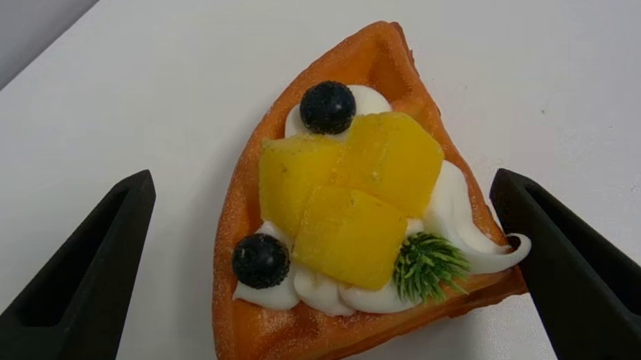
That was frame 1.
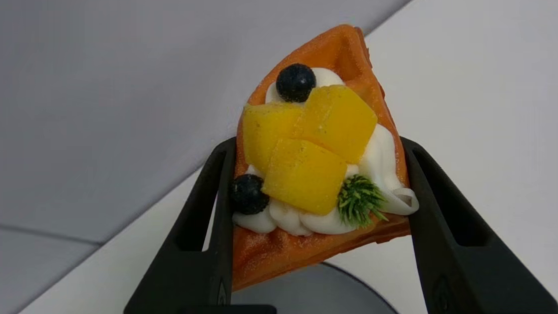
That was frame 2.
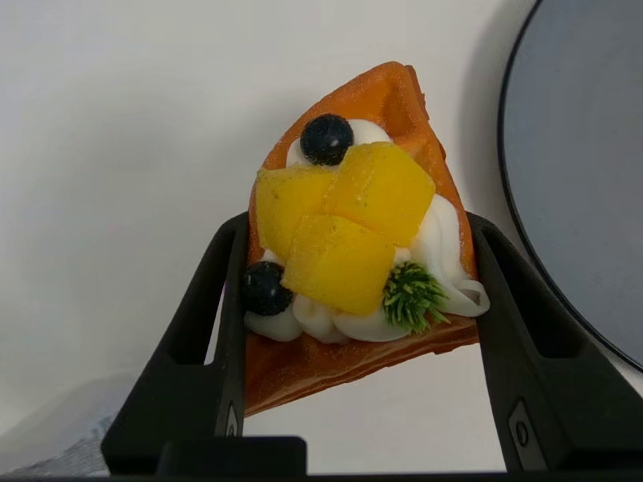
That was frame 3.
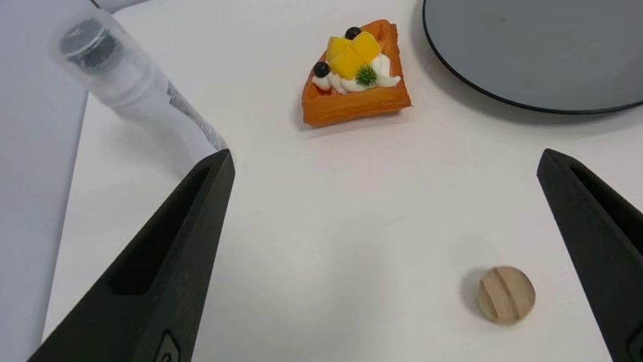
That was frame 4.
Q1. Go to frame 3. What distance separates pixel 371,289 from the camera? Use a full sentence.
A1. Relative to the camera, pixel 371,289 sits at a depth of 0.10m.

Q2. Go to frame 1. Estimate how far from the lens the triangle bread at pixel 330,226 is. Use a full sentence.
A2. The camera's distance to the triangle bread at pixel 330,226 comes out to 0.09m.

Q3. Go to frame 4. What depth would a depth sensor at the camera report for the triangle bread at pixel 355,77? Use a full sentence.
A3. The triangle bread at pixel 355,77 is at a depth of 0.31m.

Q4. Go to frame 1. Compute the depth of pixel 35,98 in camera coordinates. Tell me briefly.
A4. In camera coordinates, pixel 35,98 has a depth of 0.17m.

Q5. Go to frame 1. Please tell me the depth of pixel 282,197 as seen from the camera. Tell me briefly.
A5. The camera sees pixel 282,197 at a depth of 0.10m.

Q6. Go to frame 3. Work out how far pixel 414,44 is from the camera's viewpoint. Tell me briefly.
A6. The range from the camera to pixel 414,44 is 0.22m.

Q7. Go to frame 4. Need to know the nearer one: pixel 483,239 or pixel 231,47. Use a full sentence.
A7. Weighing pixel 483,239 against pixel 231,47 for camera distance, the nearer is pixel 483,239.

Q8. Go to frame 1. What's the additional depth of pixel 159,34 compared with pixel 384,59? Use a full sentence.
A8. How much farther pixel 159,34 is than pixel 384,59 from the camera: 0.06m.

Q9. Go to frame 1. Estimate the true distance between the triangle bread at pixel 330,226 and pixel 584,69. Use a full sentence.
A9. In the real scene, the triangle bread at pixel 330,226 and pixel 584,69 are separated by 0.13m, point to point.

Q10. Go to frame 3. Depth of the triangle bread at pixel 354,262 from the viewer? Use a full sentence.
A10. The distance between the lens and the triangle bread at pixel 354,262 is 0.09m.

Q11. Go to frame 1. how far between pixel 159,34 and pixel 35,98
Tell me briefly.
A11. The distance of pixel 159,34 from pixel 35,98 is about 0.06m.

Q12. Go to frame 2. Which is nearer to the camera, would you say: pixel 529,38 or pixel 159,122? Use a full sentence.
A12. Measured from the camera, the closer of pixel 529,38 and pixel 159,122 is pixel 159,122.

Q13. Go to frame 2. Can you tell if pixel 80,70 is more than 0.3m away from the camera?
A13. no

